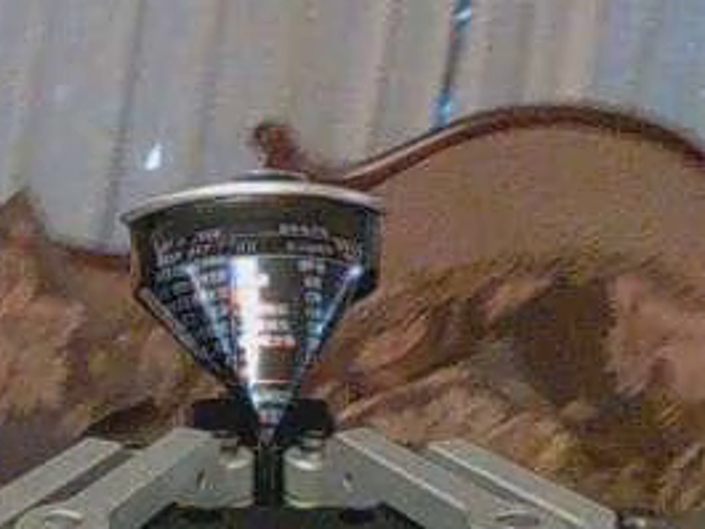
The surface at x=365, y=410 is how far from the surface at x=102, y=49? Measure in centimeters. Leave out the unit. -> 131
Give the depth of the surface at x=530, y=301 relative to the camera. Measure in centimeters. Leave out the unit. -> 149
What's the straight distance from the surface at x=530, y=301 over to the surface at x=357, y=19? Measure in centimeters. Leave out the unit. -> 106
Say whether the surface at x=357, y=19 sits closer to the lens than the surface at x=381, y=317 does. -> No.
